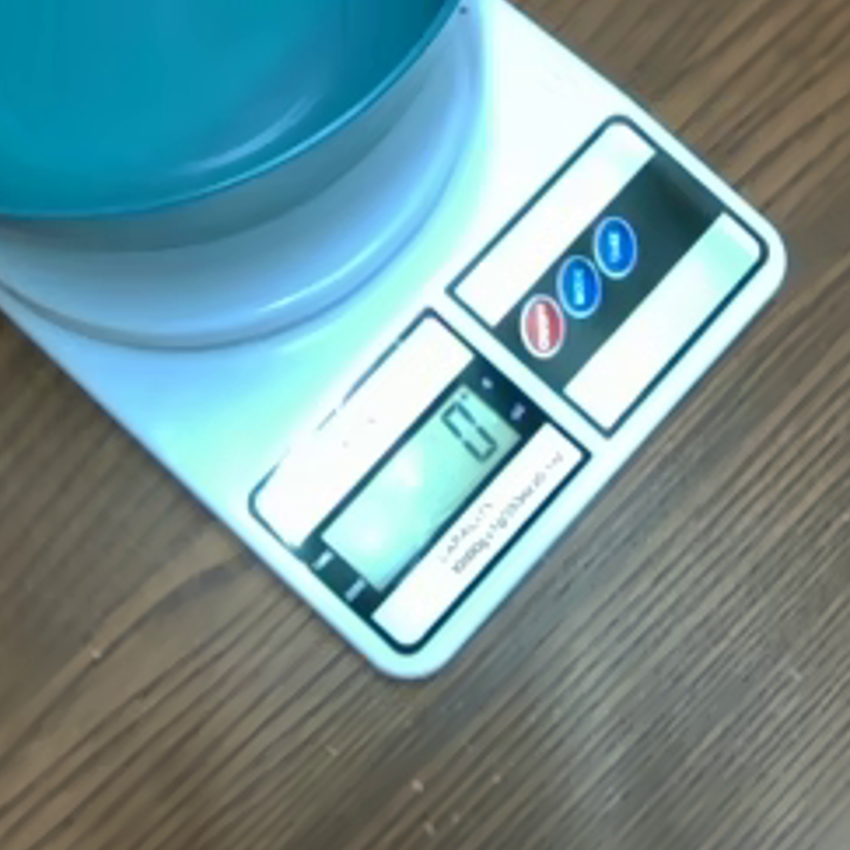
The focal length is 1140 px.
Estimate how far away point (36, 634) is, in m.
0.29
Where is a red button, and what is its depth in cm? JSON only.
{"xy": [543, 316], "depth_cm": 28.7}
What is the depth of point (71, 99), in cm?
28.2
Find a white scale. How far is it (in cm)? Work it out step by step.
Location: (397, 369)
Endpoints: (169, 465), (565, 51)
Apparent size = √((565 - 169)² + (465 - 51)²) = 573 px
True size ≈ 14.9 cm
Depth = focal length · true size / apparent size = 1140 · 14.9 / 573 = 29.6 cm
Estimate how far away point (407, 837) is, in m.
0.28
